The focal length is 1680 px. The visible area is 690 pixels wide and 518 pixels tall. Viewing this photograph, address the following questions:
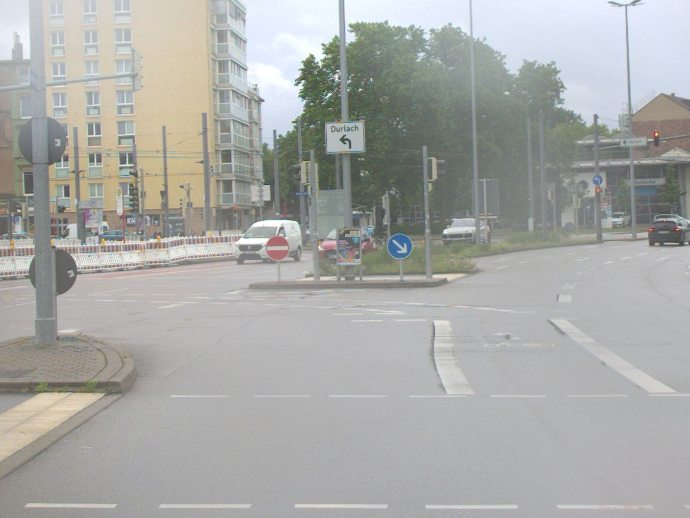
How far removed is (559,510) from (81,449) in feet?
12.6

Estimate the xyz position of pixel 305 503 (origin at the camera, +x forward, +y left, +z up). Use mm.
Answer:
(9375, 223, -1356)

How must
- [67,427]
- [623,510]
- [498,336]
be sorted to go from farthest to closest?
[498,336] > [67,427] > [623,510]

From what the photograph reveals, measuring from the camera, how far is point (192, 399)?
14761 millimetres

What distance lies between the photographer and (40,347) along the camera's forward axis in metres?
19.6

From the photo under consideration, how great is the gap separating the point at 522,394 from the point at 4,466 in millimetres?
5898

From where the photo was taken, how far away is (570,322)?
25.7 metres

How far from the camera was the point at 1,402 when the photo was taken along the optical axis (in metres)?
14.5

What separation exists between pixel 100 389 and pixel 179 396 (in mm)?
738

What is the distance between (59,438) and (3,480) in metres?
1.87

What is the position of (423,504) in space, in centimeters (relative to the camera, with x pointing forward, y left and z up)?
(929, -44, -134)

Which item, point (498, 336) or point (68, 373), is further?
point (498, 336)

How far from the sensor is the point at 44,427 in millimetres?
12657

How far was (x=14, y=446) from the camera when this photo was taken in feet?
38.0

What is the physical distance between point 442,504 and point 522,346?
11737 millimetres

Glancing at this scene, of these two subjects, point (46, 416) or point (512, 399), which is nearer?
point (46, 416)

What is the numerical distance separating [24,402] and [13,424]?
1.72 metres

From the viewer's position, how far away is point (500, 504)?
9298 mm

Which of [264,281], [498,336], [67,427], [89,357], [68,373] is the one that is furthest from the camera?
[264,281]

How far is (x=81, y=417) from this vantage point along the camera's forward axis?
13330 mm

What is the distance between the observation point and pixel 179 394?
15.2 m

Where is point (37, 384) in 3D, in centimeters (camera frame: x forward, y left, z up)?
(1520, 279, -113)

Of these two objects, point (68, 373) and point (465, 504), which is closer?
point (465, 504)
